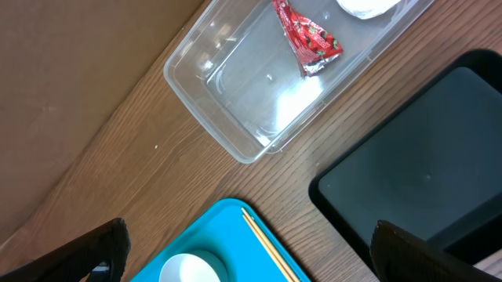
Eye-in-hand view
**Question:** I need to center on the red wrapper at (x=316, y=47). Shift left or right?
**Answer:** Relative to the end effector, the red wrapper at (x=316, y=47) falls on the right.

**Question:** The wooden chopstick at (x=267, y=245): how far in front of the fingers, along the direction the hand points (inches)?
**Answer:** The fingertips would draw even with the wooden chopstick at (x=267, y=245) after a forward move of 9.1 inches.

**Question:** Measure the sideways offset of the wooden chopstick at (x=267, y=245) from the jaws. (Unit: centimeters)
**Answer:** Measured left/right from the fingertips, the wooden chopstick at (x=267, y=245) sits 2.9 centimeters to the right.

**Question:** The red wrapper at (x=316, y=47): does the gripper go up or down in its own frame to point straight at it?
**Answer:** For pointing at the red wrapper at (x=316, y=47), the required vertical shift in the gripper's frame is up.

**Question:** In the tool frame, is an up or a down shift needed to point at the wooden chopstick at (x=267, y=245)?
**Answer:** In the gripper's frame, pointing straight at the wooden chopstick at (x=267, y=245) requires the gripper to move down.

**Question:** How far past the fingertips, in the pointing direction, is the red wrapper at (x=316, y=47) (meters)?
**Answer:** Along where the gripper points, the separation between its tips and the red wrapper at (x=316, y=47) is 0.318 meters.

